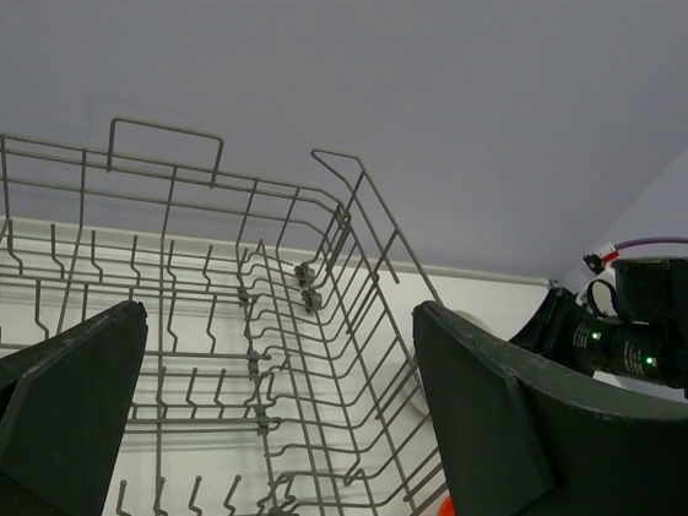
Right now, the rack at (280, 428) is 428 mm from the gripper tips.
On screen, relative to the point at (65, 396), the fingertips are higher.
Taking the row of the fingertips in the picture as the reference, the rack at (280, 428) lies below it.
